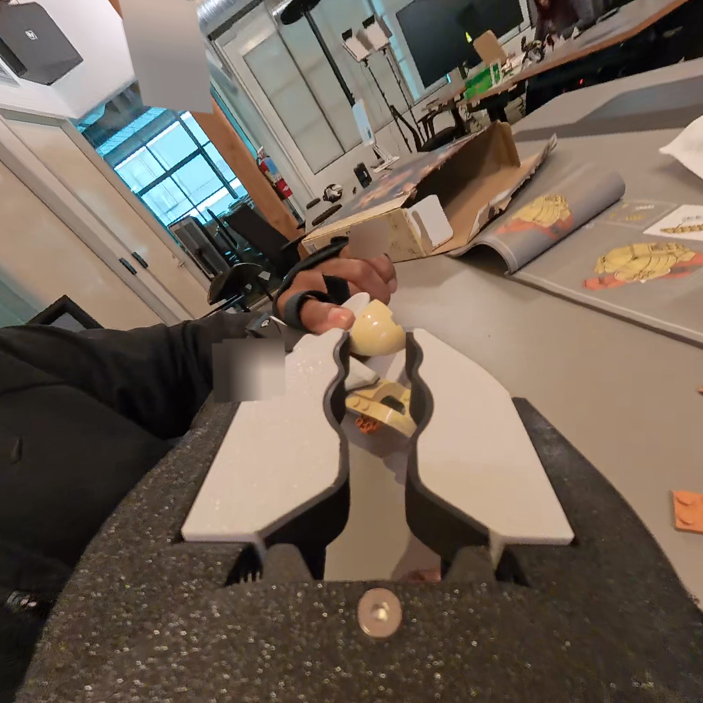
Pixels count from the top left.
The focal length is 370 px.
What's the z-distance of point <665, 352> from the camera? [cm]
About 19.2cm

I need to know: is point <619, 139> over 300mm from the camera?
Yes

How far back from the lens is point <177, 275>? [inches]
About 158.5in

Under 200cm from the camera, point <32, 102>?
No

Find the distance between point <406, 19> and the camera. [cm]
About 496.3cm

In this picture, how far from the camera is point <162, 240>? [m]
About 4.181m

